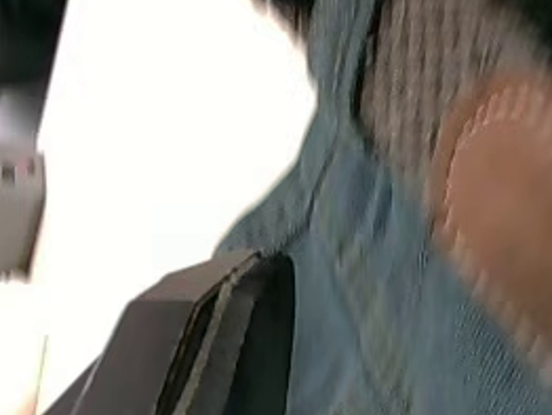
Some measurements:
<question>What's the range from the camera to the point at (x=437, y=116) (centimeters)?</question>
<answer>I'd estimate 10.9 centimeters.</answer>
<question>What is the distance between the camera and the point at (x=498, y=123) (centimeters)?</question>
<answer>Approximately 9.6 centimeters.</answer>
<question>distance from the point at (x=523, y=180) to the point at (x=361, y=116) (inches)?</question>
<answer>It's about 1.4 inches.</answer>
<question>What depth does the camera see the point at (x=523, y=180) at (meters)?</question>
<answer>Depth: 0.090 meters.</answer>
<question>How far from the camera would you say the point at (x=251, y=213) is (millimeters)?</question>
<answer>It's roughly 246 millimeters from the lens.</answer>
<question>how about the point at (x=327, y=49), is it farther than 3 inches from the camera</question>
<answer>Yes.</answer>
